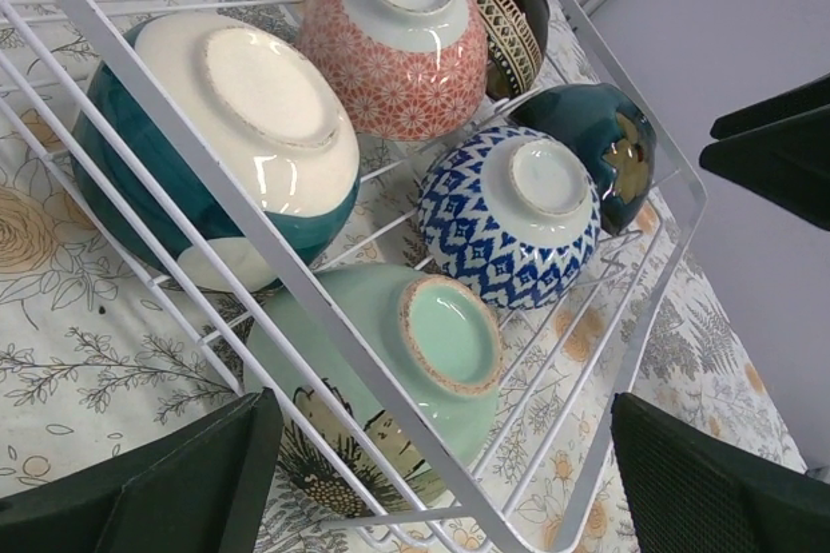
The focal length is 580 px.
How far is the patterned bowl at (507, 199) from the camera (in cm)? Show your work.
True span ≈ 10.4 cm
Edges: (437, 161), (582, 265)
Apparent span = √((582 - 437)² + (265 - 161)²) = 178 px
Depth = focal length × true span / apparent span = 580 × 10.4 / 178 = 33.9 cm
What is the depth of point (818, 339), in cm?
73.3
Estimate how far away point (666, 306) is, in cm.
61.0
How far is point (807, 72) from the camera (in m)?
0.693
